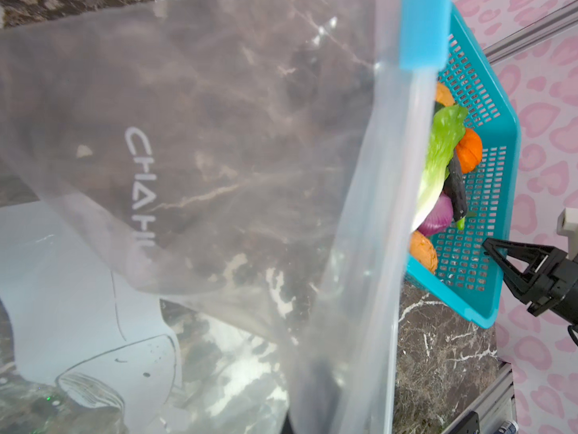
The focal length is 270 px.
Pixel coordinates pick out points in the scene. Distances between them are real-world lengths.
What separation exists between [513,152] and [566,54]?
13.59 inches

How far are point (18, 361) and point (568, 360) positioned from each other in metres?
0.893

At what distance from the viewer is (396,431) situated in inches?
15.00

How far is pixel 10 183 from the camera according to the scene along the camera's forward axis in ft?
0.667

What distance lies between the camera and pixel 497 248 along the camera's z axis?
0.361m

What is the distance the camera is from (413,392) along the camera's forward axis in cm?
40.9

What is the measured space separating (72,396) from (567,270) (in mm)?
495

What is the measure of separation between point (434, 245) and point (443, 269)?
0.042 metres

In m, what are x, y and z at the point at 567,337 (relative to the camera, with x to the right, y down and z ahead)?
(0.621, 0.249, 0.531)

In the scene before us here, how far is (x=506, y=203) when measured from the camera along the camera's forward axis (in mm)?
382

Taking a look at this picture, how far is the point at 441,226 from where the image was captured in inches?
14.85

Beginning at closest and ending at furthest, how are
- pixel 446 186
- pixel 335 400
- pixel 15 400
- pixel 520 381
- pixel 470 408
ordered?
pixel 335 400 < pixel 15 400 < pixel 446 186 < pixel 470 408 < pixel 520 381

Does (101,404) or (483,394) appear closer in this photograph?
(101,404)

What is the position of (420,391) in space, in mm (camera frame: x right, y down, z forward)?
(218, 269, 418)

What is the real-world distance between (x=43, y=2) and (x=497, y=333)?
951mm

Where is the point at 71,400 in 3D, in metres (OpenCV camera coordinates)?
(-0.157, 0.126, 0.210)

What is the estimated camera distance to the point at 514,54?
0.598 meters

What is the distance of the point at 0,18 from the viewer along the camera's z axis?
0.206 metres

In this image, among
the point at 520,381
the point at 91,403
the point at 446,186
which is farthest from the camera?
the point at 520,381

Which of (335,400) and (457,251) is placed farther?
(457,251)

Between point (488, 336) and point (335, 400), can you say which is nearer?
point (335, 400)

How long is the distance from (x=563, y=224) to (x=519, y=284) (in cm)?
10.4

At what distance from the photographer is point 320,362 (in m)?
0.087
